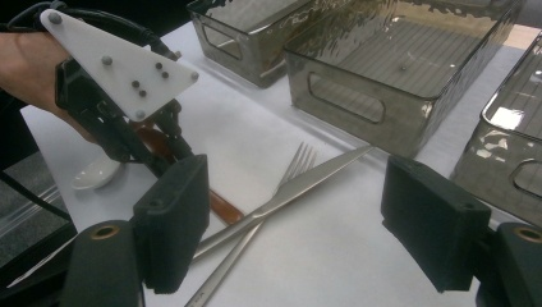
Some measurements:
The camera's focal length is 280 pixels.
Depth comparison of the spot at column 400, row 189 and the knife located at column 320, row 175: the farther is the knife located at column 320, row 175.
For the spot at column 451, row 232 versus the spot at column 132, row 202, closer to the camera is the spot at column 451, row 232.
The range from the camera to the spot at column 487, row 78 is 0.310 m.
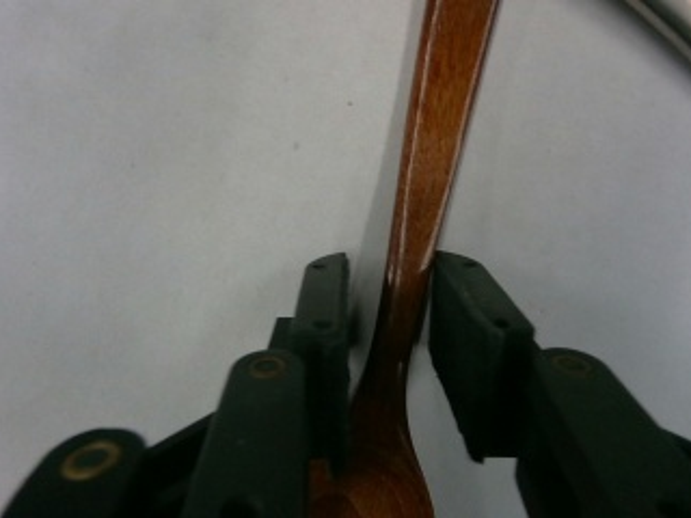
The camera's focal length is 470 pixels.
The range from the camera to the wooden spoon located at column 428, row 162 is 0.103 m.
